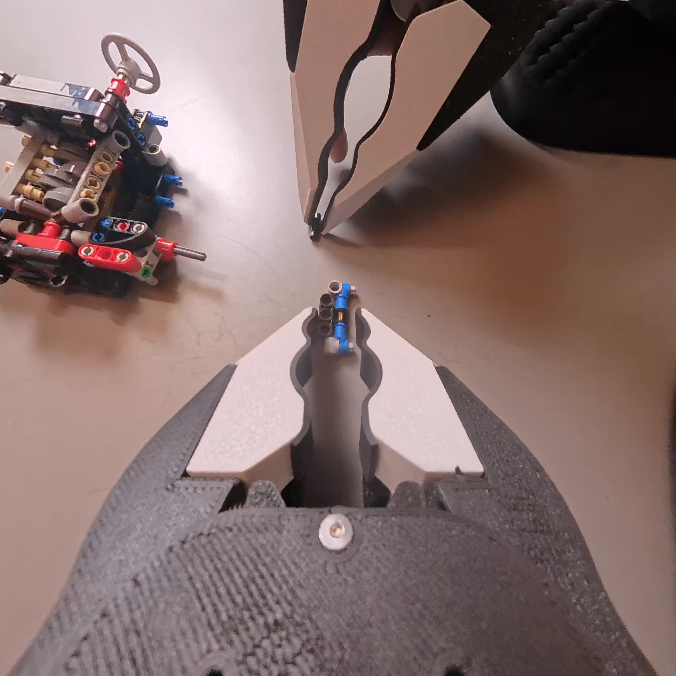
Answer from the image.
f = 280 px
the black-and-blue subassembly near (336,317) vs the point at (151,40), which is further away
The point at (151,40).
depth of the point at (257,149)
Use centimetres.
18.2 cm.
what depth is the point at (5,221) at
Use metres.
0.131 m.
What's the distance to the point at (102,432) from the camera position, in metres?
0.134 m.
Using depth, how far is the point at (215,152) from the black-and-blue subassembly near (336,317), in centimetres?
13.4 cm.
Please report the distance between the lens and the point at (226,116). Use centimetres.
18.7 cm.
